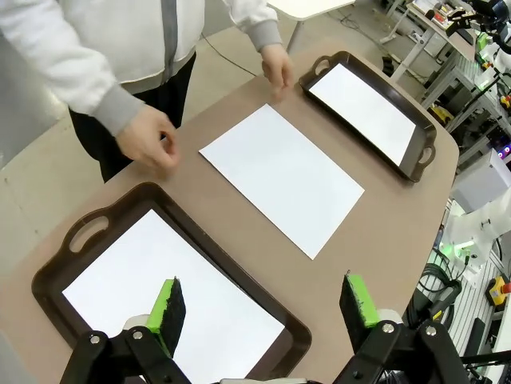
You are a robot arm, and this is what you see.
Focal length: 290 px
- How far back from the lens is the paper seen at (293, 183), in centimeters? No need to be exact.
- 57cm from the camera.
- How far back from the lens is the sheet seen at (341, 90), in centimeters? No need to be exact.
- 73cm from the camera.
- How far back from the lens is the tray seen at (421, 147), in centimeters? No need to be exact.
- 72cm from the camera.
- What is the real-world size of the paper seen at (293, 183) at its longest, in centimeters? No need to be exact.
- Somewhere around 29cm.
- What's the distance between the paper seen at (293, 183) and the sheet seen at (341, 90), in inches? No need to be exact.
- Straight line: 14in.
